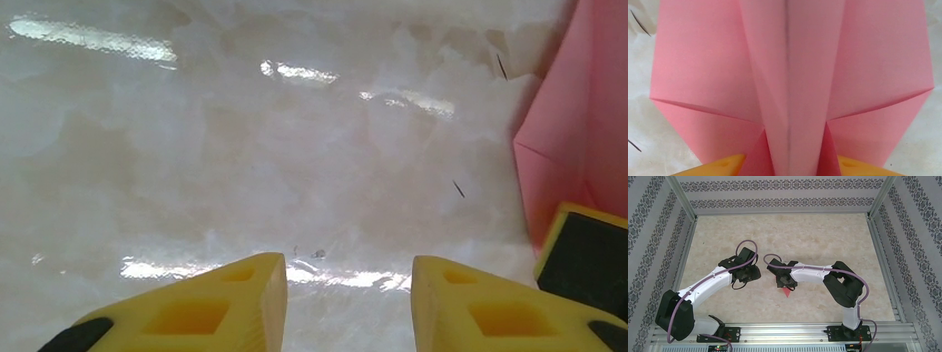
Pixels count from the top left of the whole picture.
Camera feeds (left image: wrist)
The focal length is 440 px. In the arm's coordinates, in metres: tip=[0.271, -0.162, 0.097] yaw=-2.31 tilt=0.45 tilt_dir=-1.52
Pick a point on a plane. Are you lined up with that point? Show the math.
Plane: pixel (626, 102)
Spot straight below the gripper: (279, 172)
Error right in the picture ~ 0.158 m
Error up in the picture ~ 0.026 m
Picture right, in the arm's axes = (cos(yaw), sin(yaw)) = (cos(-2.31), sin(-2.31)) = (-0.674, -0.739)
Picture up, in the arm's axes = (-sin(yaw), cos(yaw)) = (0.739, -0.674)
Move = error right * picture right + error up * picture up = 0.158 * (-0.674, -0.739) + 0.026 * (0.739, -0.674) = (-0.087, -0.134) m
New position = tip + move = (0.271, -0.162) + (-0.087, -0.134) = (0.184, -0.296) m
Distance to move = sqrt((-0.087)**2 + (-0.134)**2) = 0.160 m
Lined up (within 0.02 m)? 0.160 >= 0.02, so no
